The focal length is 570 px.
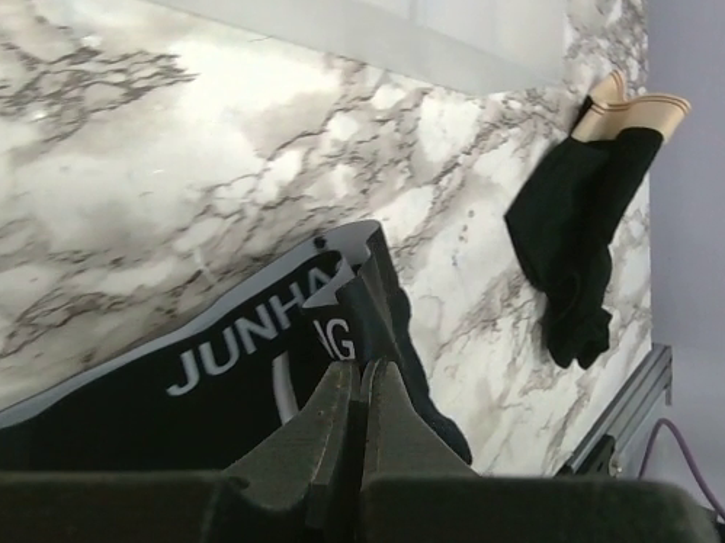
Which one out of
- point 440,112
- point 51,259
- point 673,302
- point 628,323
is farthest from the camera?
point 673,302

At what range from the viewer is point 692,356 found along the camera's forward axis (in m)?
0.71

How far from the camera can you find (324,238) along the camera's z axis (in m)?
0.27

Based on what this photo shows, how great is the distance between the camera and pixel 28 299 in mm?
191

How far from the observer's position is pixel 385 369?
0.13 m

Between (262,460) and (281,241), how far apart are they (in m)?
0.19

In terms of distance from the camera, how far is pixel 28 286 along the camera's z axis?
0.625ft

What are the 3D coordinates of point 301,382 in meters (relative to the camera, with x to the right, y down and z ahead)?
(-0.026, 0.048, 0.246)

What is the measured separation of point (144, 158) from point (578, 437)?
0.49m

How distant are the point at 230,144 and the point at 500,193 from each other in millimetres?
223

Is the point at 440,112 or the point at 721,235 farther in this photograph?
the point at 721,235

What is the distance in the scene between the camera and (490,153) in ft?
1.28

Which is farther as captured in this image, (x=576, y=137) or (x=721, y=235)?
(x=721, y=235)

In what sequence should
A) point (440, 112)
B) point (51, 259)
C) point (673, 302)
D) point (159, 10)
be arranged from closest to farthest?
point (51, 259) → point (159, 10) → point (440, 112) → point (673, 302)

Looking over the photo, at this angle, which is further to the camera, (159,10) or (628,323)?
(628,323)

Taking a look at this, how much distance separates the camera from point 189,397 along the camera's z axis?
225 mm

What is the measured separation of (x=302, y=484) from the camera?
71mm

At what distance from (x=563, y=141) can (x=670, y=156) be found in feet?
0.92

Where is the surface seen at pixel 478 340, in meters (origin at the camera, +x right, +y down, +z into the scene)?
(0.082, 0.049, 0.397)

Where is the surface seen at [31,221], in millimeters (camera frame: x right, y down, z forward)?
(-107, -16, 191)

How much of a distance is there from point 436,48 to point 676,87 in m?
0.48

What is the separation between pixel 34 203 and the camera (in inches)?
7.52

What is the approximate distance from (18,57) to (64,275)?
2.74 inches
